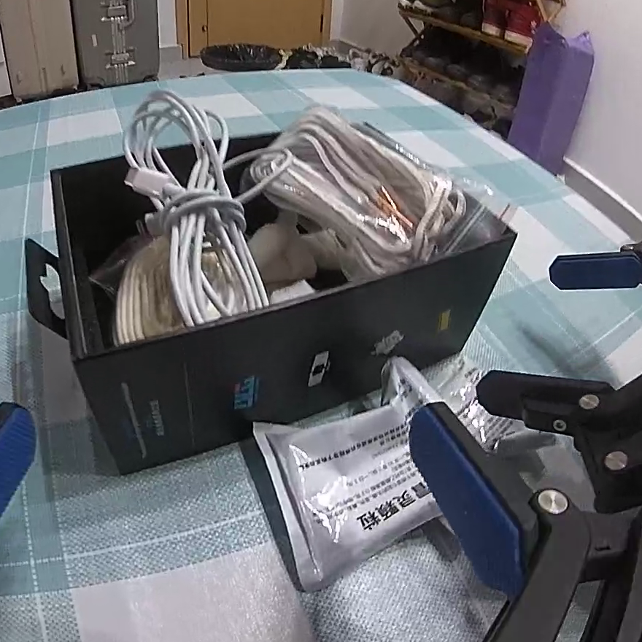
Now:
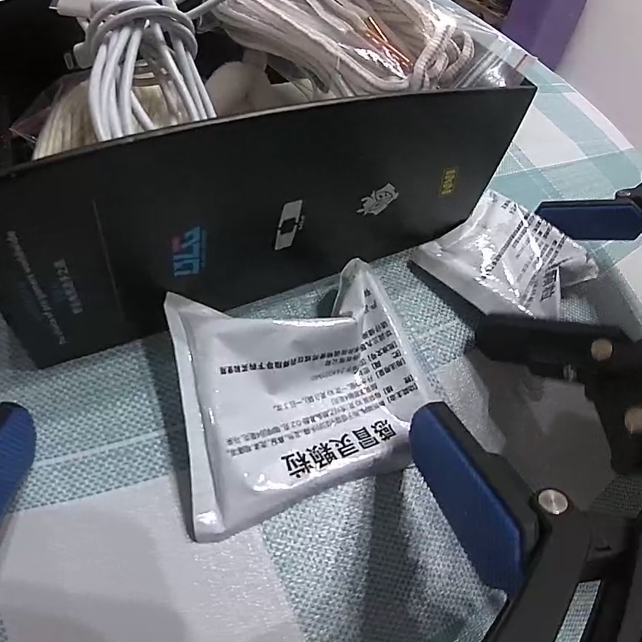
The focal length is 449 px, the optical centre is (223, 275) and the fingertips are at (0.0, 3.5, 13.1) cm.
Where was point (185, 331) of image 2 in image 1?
[270, 445]
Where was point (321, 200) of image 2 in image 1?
[344, 347]
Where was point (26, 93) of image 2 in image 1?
[99, 246]
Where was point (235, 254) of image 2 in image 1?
[278, 391]
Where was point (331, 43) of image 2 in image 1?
[350, 213]
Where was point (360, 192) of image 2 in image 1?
[373, 339]
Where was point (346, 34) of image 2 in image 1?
[362, 204]
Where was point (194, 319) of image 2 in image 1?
[277, 436]
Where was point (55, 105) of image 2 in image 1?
[128, 262]
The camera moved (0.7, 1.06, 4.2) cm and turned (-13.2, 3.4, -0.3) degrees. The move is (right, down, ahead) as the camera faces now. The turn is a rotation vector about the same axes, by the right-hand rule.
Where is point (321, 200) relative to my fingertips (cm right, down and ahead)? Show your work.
In image 1: (344, 347)
Lens distortion: too large to triangulate
Estimated depth ≈ 11.8 cm
Right of the camera = (x - centre x) · depth / focal length = (321 - 223) · 11.8 / 449 = 2.6 cm
Down from the camera = (y - centre y) · depth / focal length = (200 - 275) · 11.8 / 449 = -2.0 cm
From the fingertips = (right, down, depth) - fingertips = (2.6, -2.0, 11.8) - (0.0, 3.5, 13.1) = (2.6, -5.5, -1.3) cm
Would closing now pinch that exact spot? no
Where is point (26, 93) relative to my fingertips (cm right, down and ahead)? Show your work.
In image 1: (99, 246)
Lens distortion: too large to triangulate
Estimated depth ≈ 16.9 cm
Right of the camera ≈ -8.5 cm
Down from the camera ≈ -7.9 cm
From the fingertips = (right, down, depth) - fingertips = (-8.5, -7.9, 16.9) - (0.0, 3.5, 13.1) = (-8.5, -11.4, 3.8) cm
Would closing now pinch that exact spot? no
